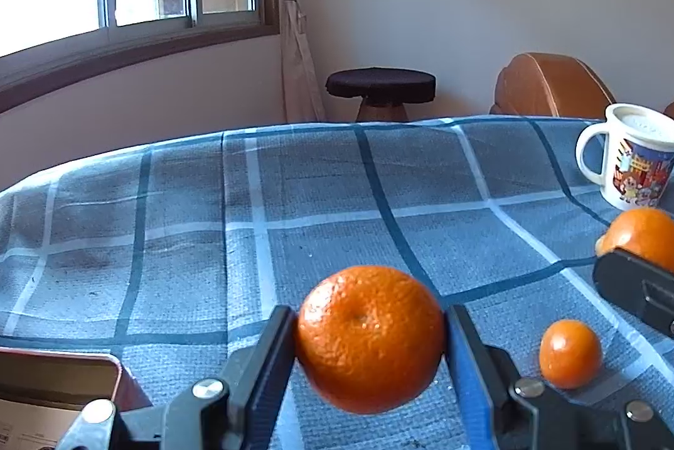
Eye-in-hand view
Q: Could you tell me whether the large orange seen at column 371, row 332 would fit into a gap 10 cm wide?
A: yes
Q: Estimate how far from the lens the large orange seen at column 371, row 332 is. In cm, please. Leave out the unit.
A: 10.1
